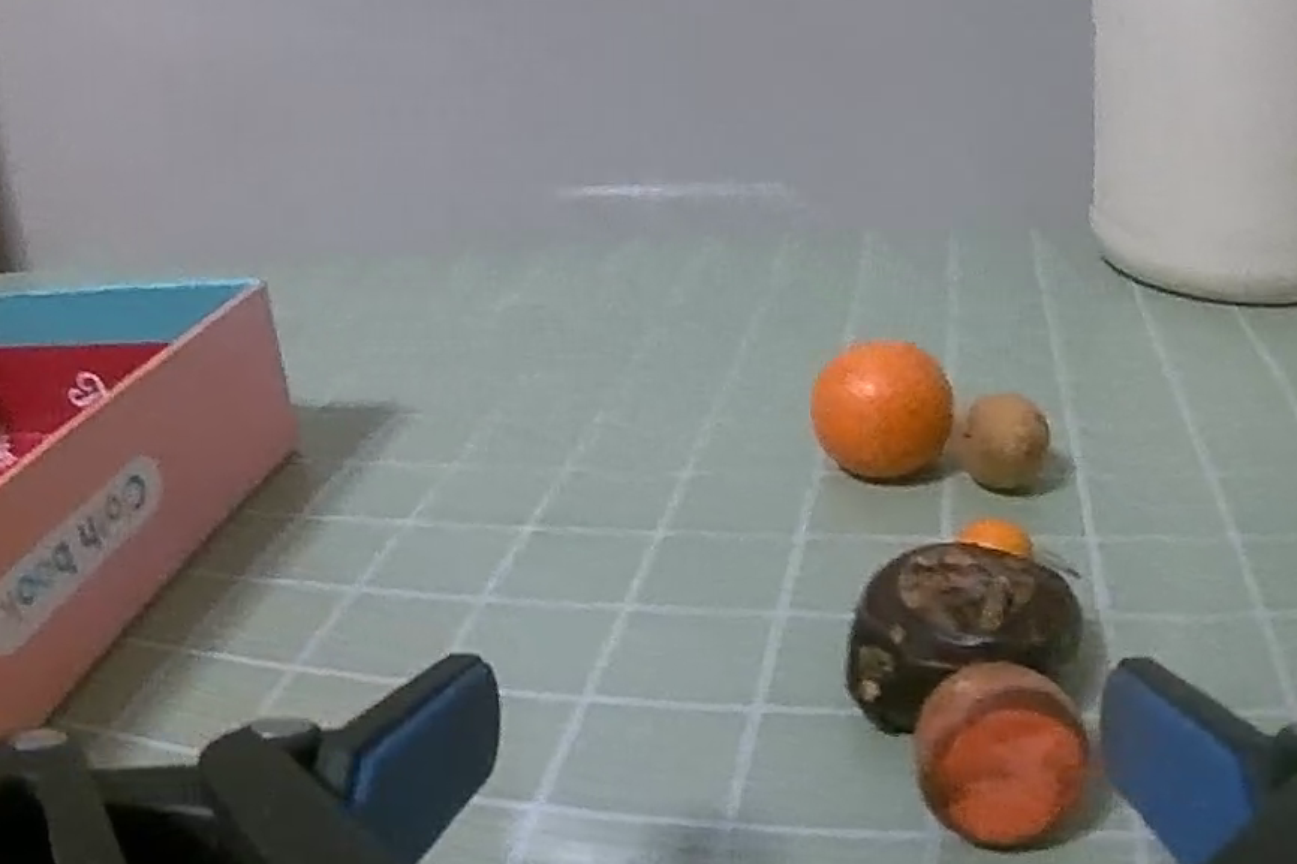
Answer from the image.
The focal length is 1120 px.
Width of the round orange located at (878, 408) greater than 0.7 inches?
Yes
Where along the depth axis is the round orange located at (878, 408), counting from the camera?
Around 11.8 inches
The dark brown fruit located at (945, 604) vs the small tan fruit located at (1002, 440), which is nearer the lens?
The dark brown fruit
